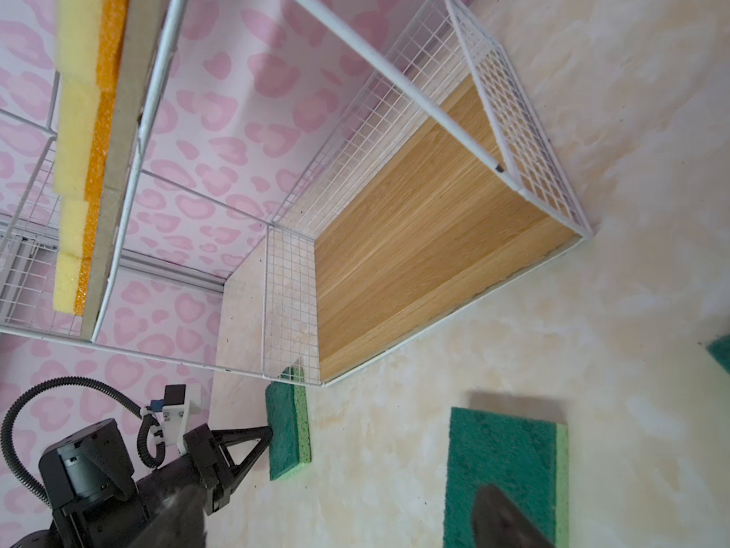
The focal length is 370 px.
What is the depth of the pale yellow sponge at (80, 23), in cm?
13.8
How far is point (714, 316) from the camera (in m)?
0.177
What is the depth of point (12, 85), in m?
0.496
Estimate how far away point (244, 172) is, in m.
0.626
